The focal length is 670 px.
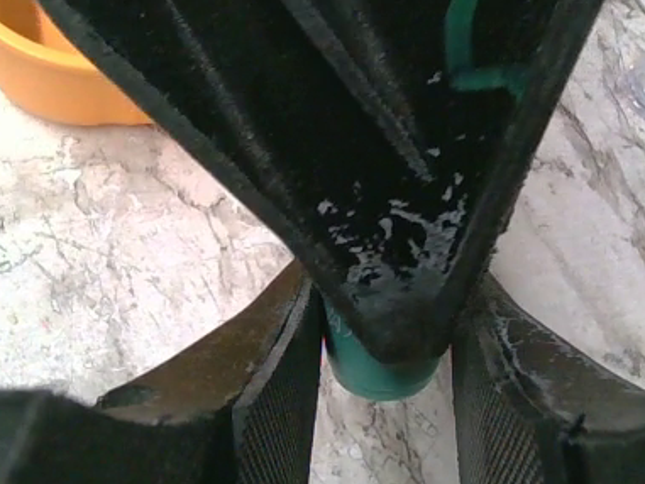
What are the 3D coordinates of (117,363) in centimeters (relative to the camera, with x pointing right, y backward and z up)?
(-8.2, -28.2, -4.8)

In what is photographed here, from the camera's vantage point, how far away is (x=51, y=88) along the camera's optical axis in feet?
0.886

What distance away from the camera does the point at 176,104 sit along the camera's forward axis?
81 mm

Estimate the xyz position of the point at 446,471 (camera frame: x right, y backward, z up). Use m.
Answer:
(0.058, -0.313, -0.107)

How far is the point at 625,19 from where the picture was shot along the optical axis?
51.6 cm

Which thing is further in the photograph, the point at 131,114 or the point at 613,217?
the point at 613,217

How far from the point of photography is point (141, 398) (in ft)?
0.258

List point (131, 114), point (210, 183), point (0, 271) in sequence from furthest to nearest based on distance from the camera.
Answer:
1. point (210, 183)
2. point (131, 114)
3. point (0, 271)

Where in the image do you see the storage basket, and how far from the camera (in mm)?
(7, 41), 244 mm

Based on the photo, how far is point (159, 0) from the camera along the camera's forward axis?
0.077m

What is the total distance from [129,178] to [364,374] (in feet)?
0.680

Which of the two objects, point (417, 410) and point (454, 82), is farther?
point (417, 410)

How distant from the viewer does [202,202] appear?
32.1 centimetres

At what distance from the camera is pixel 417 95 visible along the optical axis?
77mm

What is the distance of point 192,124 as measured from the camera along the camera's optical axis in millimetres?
82

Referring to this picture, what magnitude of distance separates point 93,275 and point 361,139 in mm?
233

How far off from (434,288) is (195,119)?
0.040m

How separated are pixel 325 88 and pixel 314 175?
0.042ft
